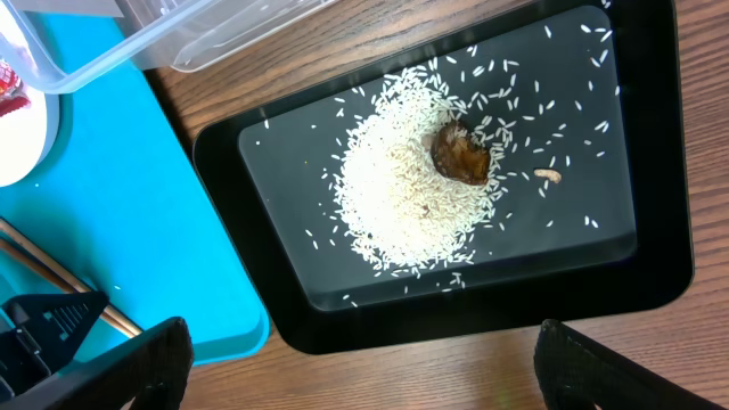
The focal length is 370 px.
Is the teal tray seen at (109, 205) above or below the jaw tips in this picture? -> above
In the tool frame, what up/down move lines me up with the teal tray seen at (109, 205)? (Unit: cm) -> down by 6.3 centimetres
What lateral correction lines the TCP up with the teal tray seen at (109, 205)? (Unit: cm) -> left by 22.1 centimetres
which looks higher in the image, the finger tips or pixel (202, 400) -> the finger tips
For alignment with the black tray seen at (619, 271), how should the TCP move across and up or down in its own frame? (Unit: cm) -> right by 17.3 centimetres / down by 7.3 centimetres
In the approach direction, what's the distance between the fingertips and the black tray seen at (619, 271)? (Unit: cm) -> around 13.5 centimetres
